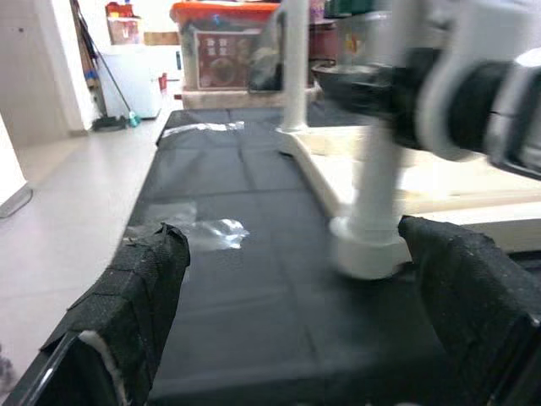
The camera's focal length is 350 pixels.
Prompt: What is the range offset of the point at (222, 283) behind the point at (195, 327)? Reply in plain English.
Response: The depth offset of the point at (222, 283) relative to the point at (195, 327) is 4.2 cm.

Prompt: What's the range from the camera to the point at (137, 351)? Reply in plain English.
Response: From the lens, the point at (137, 351) is about 6.9 cm away.

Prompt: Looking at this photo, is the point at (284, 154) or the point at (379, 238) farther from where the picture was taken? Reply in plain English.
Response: Between the point at (379, 238) and the point at (284, 154), the one that lies farther from the camera is the point at (284, 154).

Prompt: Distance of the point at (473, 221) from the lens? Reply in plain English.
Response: Looking through the camera, the point at (473, 221) is about 26.8 cm away.

